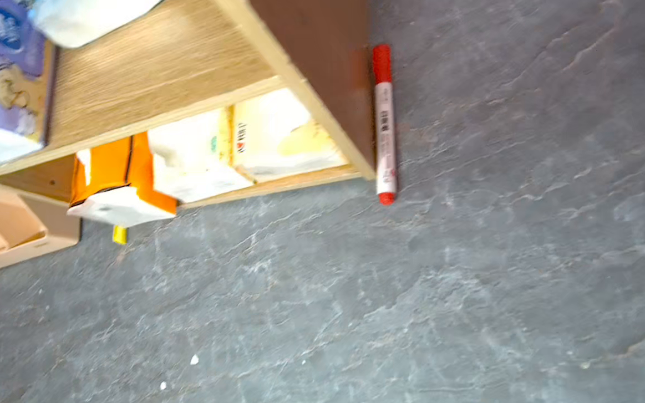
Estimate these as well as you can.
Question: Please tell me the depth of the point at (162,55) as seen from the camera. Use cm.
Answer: The camera is 25.0 centimetres from the point at (162,55).

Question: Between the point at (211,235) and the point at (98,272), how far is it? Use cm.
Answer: They're about 18.2 centimetres apart.

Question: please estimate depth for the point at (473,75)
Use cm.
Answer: That's 34.4 centimetres.

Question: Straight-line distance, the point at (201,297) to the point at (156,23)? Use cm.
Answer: Somewhere around 25.2 centimetres.

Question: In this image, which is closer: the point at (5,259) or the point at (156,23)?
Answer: Should be the point at (156,23).

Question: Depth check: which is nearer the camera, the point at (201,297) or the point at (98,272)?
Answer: The point at (201,297), it seems.

